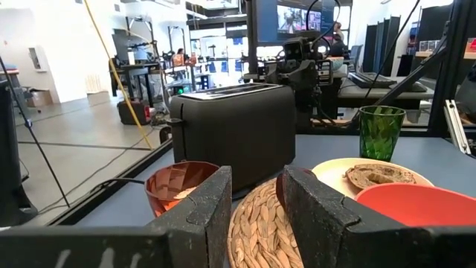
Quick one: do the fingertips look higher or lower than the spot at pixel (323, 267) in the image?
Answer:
Higher
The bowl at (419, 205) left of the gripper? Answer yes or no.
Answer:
No
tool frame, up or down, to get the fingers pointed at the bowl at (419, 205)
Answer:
Down
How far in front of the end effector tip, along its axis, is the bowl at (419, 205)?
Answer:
13.8 centimeters
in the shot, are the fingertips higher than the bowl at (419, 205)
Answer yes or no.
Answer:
Yes
